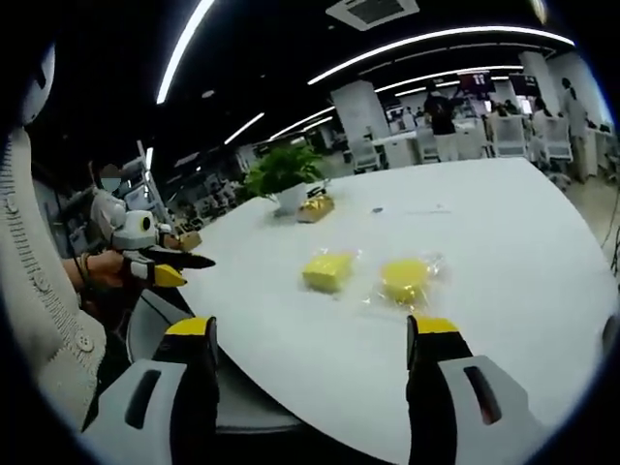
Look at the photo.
Prompt: Given the potted plant at (286, 174) and the squarer block at (328, 271), return the one closer to the camera. Answer in a sentence.
Response: Of the squarer block at (328, 271) and the potted plant at (286, 174), the one nearer the lens is the squarer block.

Prompt: what is distance of the gold-wrapped packet at (316, 206) to the camera
(in cm) Answer in a sentence.
Response: The z-distance from the camera to the gold-wrapped packet at (316, 206) is 79.5cm.

Prompt: Of the rounder block at (405, 279) and point (341, 184), which is a longer way from the camera? Answer in a sentence.
Response: Of the rounder block at (405, 279) and point (341, 184), the more remote from the camera is point (341, 184).

Prompt: the depth at point (400, 127)? (in cm) Tell me briefly.
Response: Looking through the camera, point (400, 127) is about 453.4cm away.

Prompt: Relative to the camera, is point (458, 342) farther off than point (359, 327)?
Response: no

